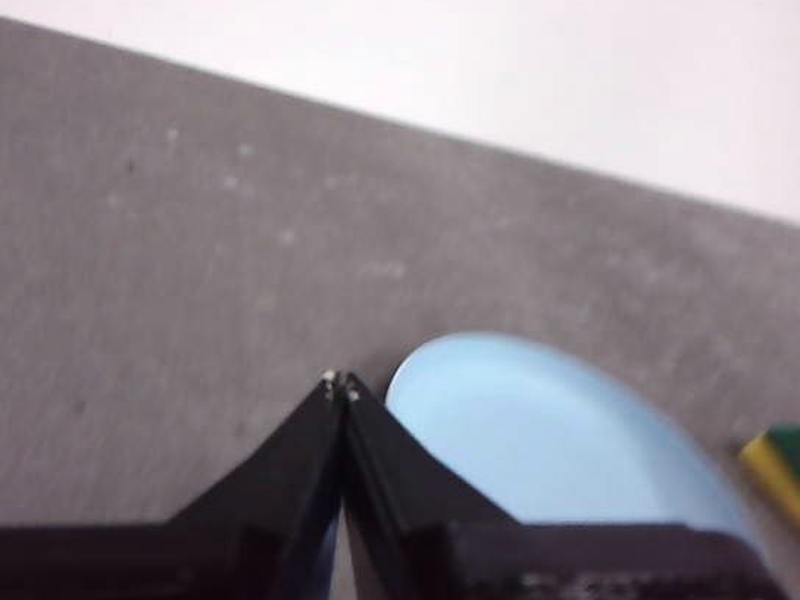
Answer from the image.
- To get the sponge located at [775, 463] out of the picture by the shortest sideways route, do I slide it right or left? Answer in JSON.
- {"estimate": "right"}
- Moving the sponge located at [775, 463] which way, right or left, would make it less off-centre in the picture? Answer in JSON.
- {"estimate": "left"}
